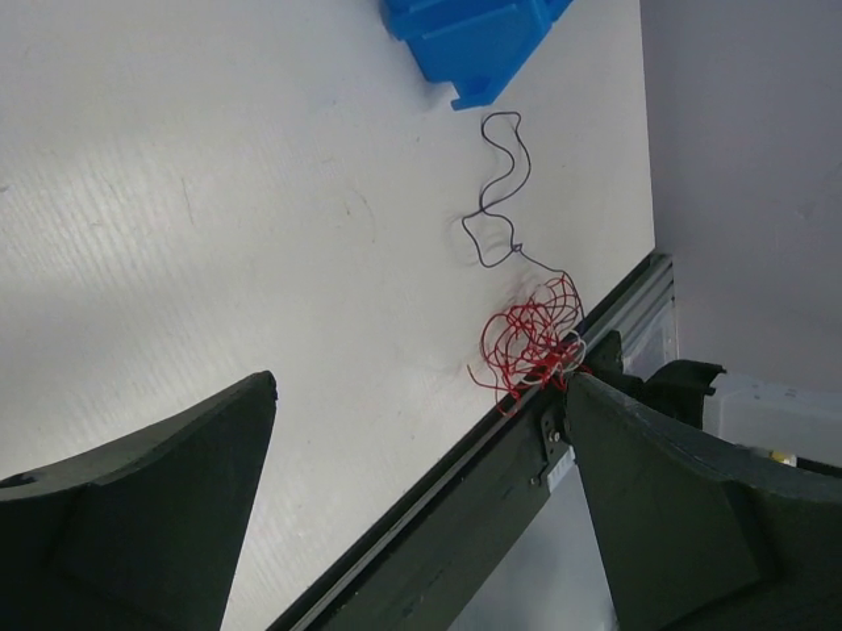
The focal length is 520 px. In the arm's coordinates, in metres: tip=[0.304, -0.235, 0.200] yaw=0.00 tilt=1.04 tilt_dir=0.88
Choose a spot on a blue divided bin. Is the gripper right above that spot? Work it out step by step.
Blue divided bin: pixel (471, 45)
Where the gripper would land: (167, 319)
Gap right in the picture: about 0.177 m
Gap up in the picture: about 0.166 m
Picture right, in the arm's axes = (cos(yaw), sin(yaw)) = (cos(0.00), sin(0.00)) = (1.000, 0.000)
Picture up, in the arm's axes = (-sin(yaw), cos(yaw)) = (0.000, 1.000)
Move = gap right * picture right + gap up * picture up = 0.177 * (1.000, 0.000) + 0.166 * (0.000, 1.000) = (0.177, 0.166) m
Target = tip + move = (0.304, -0.235) + (0.177, 0.166) = (0.481, -0.069) m
Distance to move = sqrt(0.177^2 + 0.166^2) = 0.243 m
Lined up (within 0.02 m)? 0.243 >= 0.02, so no
